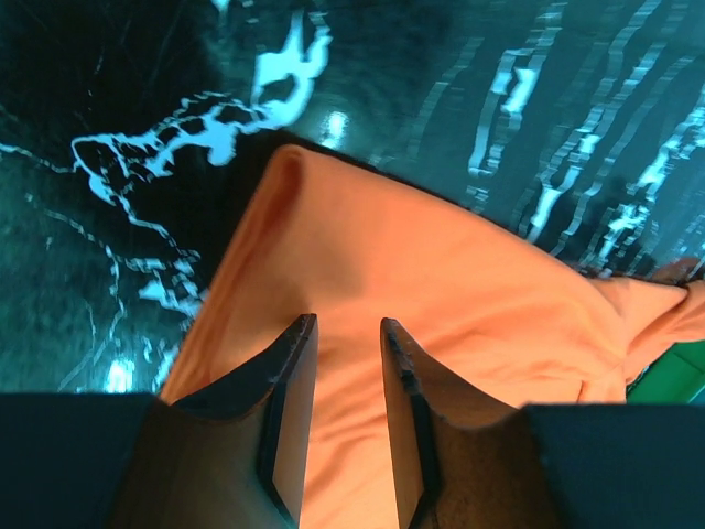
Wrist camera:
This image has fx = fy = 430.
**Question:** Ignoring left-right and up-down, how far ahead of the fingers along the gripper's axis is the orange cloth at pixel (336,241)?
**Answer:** about 1.6 cm

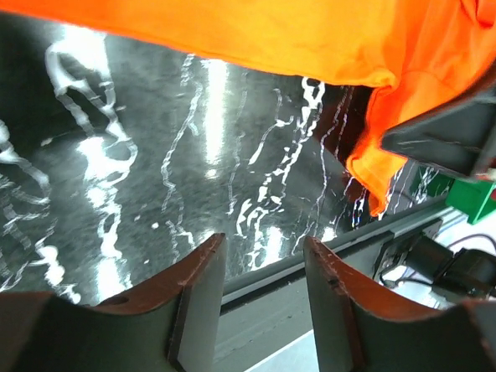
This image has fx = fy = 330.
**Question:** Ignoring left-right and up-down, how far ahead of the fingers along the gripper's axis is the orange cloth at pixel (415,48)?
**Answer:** about 23.2 cm

